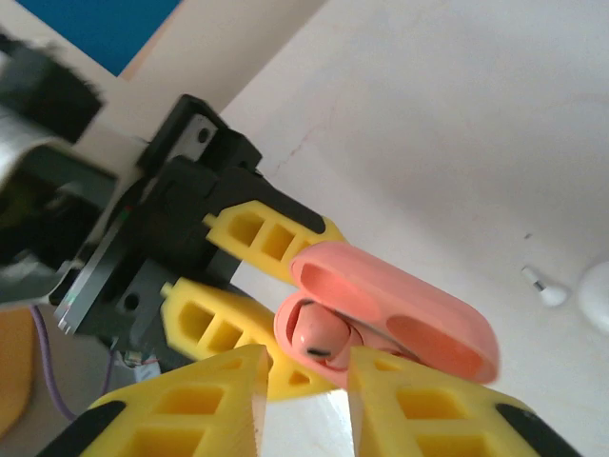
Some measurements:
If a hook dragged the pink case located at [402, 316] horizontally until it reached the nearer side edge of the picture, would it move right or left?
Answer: Right.
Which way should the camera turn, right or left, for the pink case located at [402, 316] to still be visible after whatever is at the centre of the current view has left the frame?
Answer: Right.
